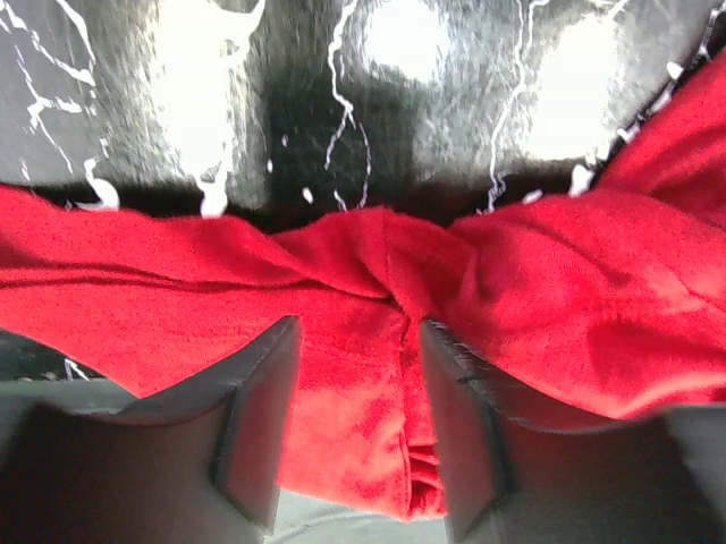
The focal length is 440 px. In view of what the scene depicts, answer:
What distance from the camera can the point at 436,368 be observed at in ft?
0.406

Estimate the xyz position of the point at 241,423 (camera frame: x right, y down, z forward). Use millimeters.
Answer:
(-23, 27, 80)

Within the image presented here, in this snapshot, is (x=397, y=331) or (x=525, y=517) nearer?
(x=525, y=517)

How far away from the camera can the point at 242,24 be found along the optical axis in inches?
4.66

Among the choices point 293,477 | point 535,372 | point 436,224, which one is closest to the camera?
point 535,372

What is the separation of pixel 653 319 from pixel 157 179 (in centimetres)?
15.4

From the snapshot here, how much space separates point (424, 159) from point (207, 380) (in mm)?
94

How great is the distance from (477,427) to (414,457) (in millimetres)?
103

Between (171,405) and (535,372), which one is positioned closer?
(171,405)

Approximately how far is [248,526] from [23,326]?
0.115m

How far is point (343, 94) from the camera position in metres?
0.130

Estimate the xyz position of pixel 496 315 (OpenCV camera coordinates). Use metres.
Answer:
(0.036, 0.011, 0.122)

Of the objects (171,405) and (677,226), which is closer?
(171,405)

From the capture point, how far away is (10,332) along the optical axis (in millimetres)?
161

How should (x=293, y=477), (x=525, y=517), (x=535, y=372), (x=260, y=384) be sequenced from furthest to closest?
(x=293, y=477) → (x=535, y=372) → (x=260, y=384) → (x=525, y=517)

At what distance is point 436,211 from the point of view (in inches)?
6.03

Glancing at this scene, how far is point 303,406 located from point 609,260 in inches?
4.54

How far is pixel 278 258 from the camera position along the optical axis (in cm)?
13.9

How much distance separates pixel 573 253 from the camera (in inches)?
4.82

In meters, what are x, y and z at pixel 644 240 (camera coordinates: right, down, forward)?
(0.079, -0.010, 0.123)

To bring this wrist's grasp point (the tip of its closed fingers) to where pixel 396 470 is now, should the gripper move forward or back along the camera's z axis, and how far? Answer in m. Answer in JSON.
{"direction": "forward", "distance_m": 0.024}

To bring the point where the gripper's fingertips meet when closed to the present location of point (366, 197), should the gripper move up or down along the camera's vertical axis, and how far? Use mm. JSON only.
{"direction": "up", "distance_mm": 46}

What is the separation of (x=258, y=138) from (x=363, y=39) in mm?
42

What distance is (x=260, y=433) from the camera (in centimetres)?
9.6

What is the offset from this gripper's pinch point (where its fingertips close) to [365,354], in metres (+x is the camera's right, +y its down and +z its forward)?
(0.002, 0.008, 0.007)

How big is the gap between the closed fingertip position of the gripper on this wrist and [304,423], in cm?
4.8

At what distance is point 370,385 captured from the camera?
16.0 centimetres
